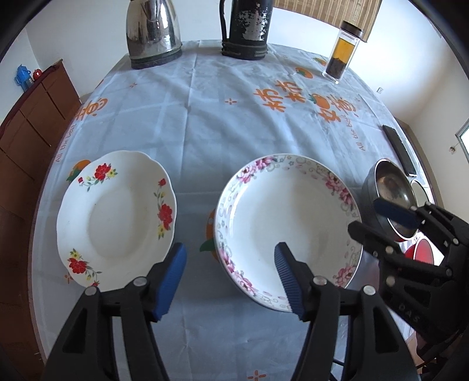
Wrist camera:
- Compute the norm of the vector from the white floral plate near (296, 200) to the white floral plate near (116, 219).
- 9.0 in.
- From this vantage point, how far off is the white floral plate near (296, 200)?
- 8.4 in.
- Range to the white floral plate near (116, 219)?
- 7.6 in.
